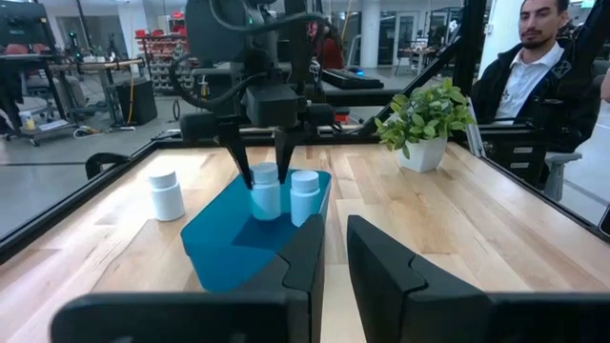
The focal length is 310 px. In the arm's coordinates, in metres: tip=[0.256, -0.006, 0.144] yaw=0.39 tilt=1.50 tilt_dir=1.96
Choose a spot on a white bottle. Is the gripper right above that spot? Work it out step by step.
White bottle: at (306, 177)
Going straight down, the gripper lands: below the picture
Error right in the picture ≈ -0.014 m
Error up in the picture ≈ 0.265 m
Picture right, in the arm's axes = (cos(yaw), sin(yaw)) = (cos(0.39), sin(0.39)) = (0.925, 0.380)
Picture up, in the arm's axes = (-sin(yaw), cos(yaw)) = (-0.380, 0.925)
Move = error right * picture right + error up * picture up = -0.014 * (0.925, 0.380) + 0.265 * (-0.380, 0.925) = (-0.114, 0.240) m
Goal = tip + move = (0.256, -0.006) + (-0.114, 0.240) = (0.142, 0.234) m
Length of the move = sqrt((-0.114)^2 + 0.240^2) = 0.266 m
Lined up (within 0.02 m)? 0.266 >= 0.02, so no
